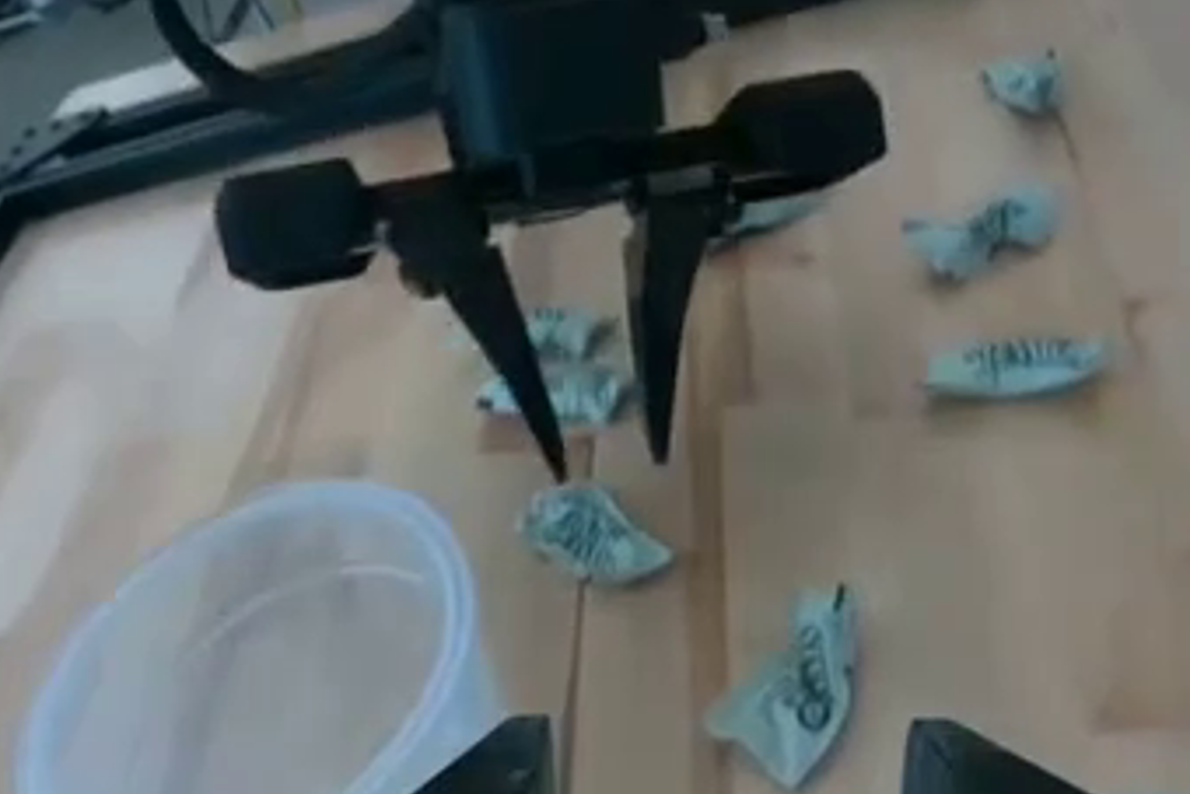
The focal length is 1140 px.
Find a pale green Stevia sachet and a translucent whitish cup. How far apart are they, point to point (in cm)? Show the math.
Pale green Stevia sachet: pixel (785, 711), depth: about 28.9 cm
Translucent whitish cup: pixel (264, 697), depth: about 29.3 cm
Offset across the image: about 13.4 cm
Depth offset = 29.3 - 28.9 = 0.4 cm
Total distance = sqrt(offset across the image^2 + depth offset^2) = sqrt(13.4^2 + 0.4^2) = 13.4 cm
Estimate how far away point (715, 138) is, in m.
0.321
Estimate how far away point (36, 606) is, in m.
0.415
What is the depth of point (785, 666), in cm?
29.9
